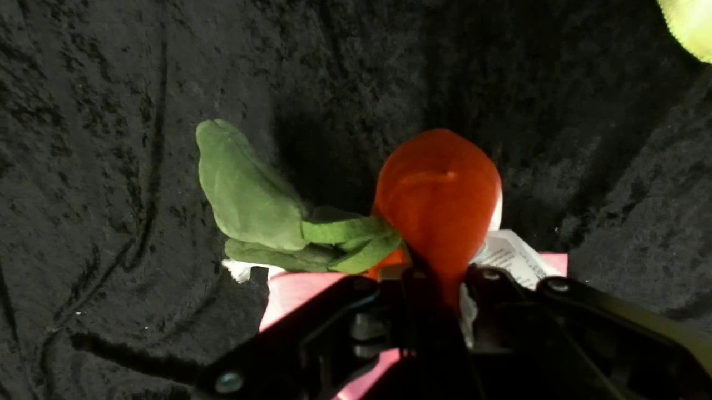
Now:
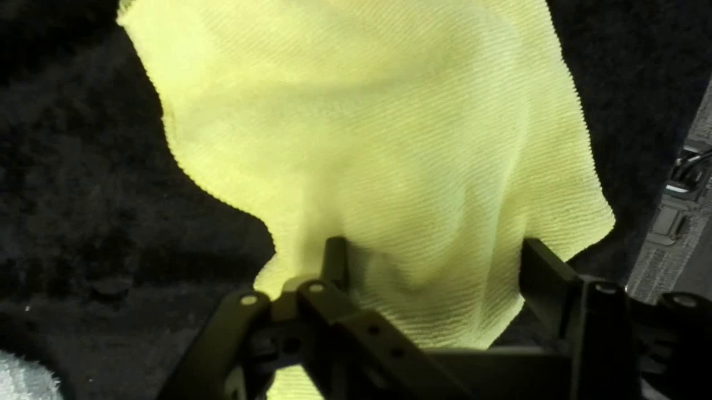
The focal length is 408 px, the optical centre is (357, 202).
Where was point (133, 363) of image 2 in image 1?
[617, 262]
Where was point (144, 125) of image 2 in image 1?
[649, 76]
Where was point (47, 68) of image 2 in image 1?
[572, 53]
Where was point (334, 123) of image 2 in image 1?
out of view
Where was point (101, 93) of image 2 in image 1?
[614, 60]
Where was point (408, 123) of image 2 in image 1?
out of view
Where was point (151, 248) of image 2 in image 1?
[642, 172]
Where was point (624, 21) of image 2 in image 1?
out of view
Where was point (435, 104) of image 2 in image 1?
out of view
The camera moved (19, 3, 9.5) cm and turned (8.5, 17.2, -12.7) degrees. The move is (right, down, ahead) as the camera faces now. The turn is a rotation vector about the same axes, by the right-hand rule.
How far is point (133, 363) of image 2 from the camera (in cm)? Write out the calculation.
In image 1: (617, 262)
Lens distortion: small
Corrected for the turn = (617, 262) rotated by (-8.5, -17.2, 12.7) degrees = (453, 353)
Parallax in x = 453 − 133 = 320 px
Pixels from centre = 453 − 357 = 96 px
Depth = (focal length × move right − pixels from centre × move ahead) ÷ parallax = (408 × 19 − 96 × 9.5) ÷ 320 = (7752 − 912) ÷ 320 = 6840 ÷ 320 = 21.4 cm
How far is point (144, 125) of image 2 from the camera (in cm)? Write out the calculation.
In image 1: (649, 76)
Lens distortion: small
Corrected for the turn = (649, 76) rotated by (-8.5, -17.2, 12.7) degrees = (499, 196)
Parallax in x = 499 − 144 = 355 px
Pixels from centre = 499 − 357 = 142 px
Depth = (focal length × move right − pixels from centre × move ahead) ÷ parallax = (408 × 19 − 142 × 9.5) ÷ 355 = (7752 − 1349) ÷ 355 = 6403 ÷ 355 = 18.0 cm
